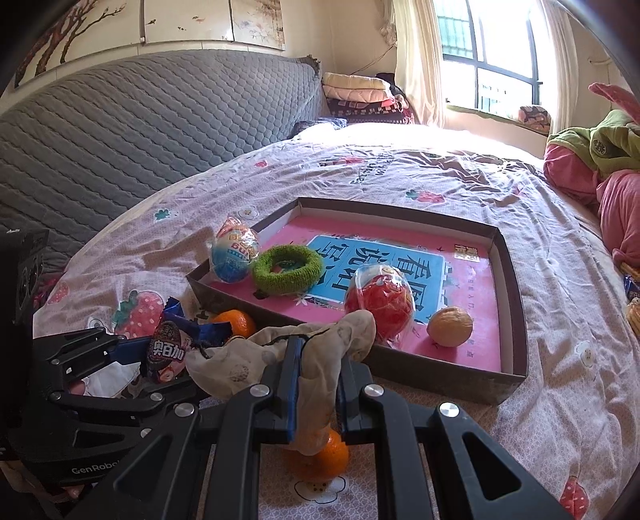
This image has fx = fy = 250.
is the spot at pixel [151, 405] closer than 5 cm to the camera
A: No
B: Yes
A
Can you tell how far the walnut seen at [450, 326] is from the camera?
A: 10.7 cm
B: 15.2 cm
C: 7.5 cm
B
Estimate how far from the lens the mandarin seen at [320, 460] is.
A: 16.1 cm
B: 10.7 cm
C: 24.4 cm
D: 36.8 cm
B
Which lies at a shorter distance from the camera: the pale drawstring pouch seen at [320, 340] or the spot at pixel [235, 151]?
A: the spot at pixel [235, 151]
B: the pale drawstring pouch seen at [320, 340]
B
